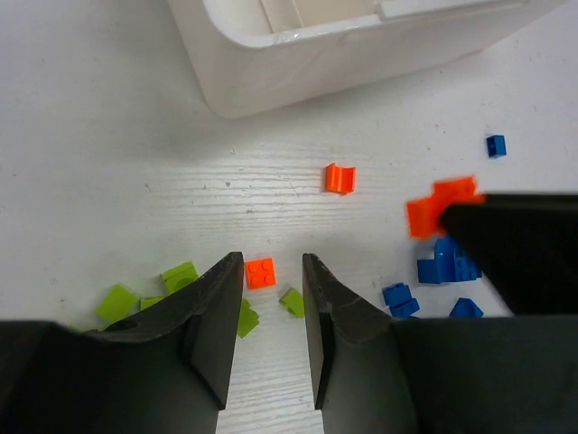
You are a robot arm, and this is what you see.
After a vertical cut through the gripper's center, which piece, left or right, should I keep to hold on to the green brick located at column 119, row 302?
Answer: left
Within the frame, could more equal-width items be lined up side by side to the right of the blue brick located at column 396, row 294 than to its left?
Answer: no
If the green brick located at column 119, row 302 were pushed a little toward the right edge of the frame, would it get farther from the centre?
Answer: no
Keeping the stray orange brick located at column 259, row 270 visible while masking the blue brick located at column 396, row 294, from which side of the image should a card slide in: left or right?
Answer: right
